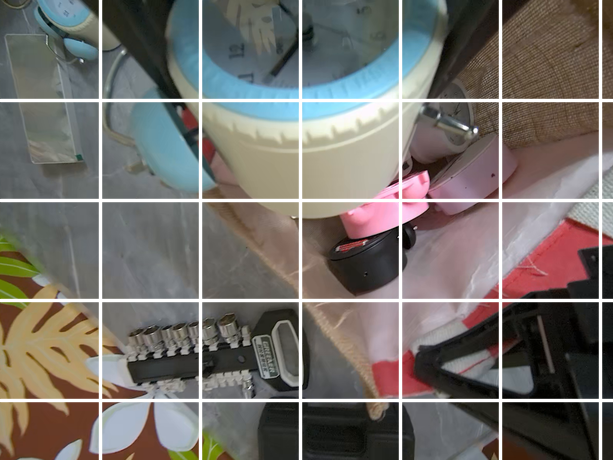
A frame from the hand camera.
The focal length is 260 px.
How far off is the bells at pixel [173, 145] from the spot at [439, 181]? Approximately 26.7 cm.
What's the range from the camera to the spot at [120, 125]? 40.3 cm.
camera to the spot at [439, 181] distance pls The camera is 27.1 cm from the spot at [439, 181].
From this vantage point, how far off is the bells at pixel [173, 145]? 7.9 cm from the camera.
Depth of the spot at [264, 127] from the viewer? Looks like 6.2 cm.
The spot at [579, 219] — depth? Around 14.0 cm.
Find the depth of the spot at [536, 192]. The camera is 17.8 cm from the spot at [536, 192].
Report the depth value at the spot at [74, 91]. I'd say 40.5 cm.
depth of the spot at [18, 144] It's 43.1 cm away.
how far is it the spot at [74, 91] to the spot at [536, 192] Looks like 58.4 cm.
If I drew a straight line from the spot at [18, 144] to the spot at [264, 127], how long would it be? That's roughly 58.3 cm.
